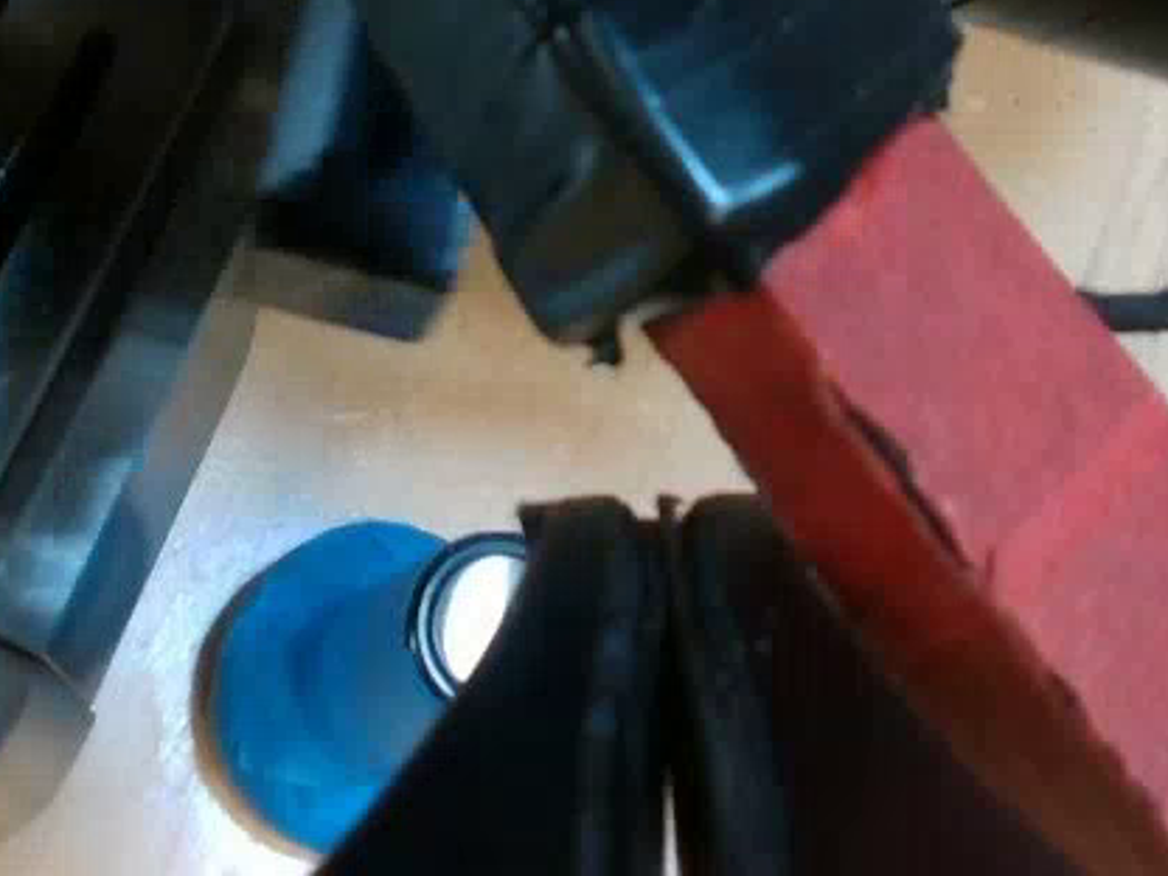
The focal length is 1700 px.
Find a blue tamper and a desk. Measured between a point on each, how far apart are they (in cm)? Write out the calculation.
Blue tamper: at (318, 694), depth ~ 24.5 cm
Desk: at (369, 428), depth ~ 28.4 cm
Difference across the image ~ 3.4 cm
Depth difference = 28.4 - 24.5 = 3.9 cm
Total distance = sqrt(difference across the image**2 + depth difference**2) = sqrt(3.4**2 + 3.9**2) = 5.2 cm
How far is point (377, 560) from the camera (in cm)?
26.3
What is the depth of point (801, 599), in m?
0.097
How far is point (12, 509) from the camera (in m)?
0.208
